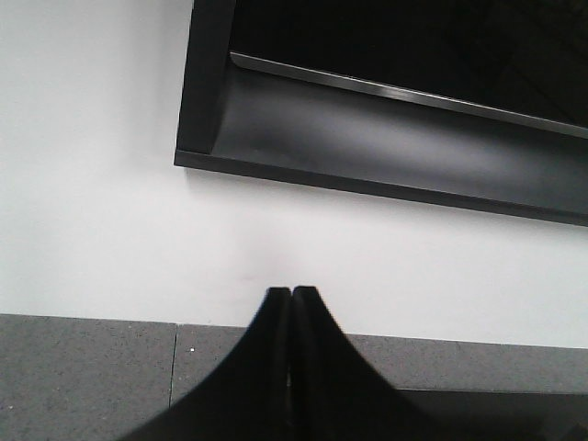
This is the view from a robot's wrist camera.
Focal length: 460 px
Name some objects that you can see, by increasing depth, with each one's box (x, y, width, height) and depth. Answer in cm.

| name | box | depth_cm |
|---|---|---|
| black cooktop | [231, 0, 357, 128] | 49.8 |
| black range hood | [175, 0, 413, 225] | 52.2 |

